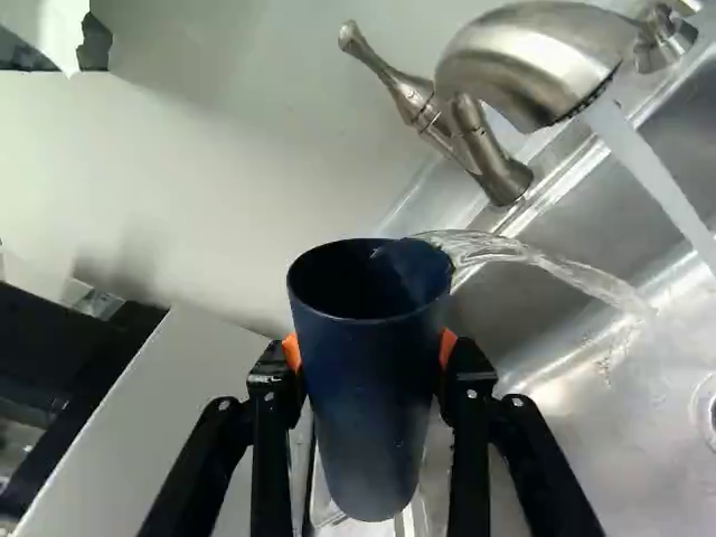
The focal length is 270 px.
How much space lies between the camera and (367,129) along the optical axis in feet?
1.281

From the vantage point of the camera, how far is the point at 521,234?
0.326m

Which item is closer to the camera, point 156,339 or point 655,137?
point 655,137

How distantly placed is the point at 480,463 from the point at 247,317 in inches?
23.12

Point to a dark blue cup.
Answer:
(365, 391)

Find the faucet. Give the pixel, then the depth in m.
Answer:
(536,68), 0.109 m

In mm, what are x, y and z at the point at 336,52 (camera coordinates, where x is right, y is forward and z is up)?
(-41, 338, 291)

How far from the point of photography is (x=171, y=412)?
0.364 metres

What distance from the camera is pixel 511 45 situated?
0.380 feet

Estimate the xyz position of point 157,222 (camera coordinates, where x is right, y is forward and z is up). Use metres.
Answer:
(-0.366, 0.460, 0.099)

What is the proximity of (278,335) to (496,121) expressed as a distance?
0.586m

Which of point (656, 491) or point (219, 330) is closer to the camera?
point (656, 491)

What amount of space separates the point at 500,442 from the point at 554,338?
1.170 feet

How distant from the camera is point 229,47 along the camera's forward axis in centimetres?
33.1

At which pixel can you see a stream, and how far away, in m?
(656,179), 0.125 m

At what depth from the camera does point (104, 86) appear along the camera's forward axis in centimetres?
34.7

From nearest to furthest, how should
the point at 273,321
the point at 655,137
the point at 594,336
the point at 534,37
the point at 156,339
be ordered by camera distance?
the point at 534,37
the point at 655,137
the point at 594,336
the point at 156,339
the point at 273,321

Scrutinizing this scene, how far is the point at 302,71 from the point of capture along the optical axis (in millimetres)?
348

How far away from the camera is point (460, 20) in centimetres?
32.4

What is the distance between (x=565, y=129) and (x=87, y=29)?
0.573 meters
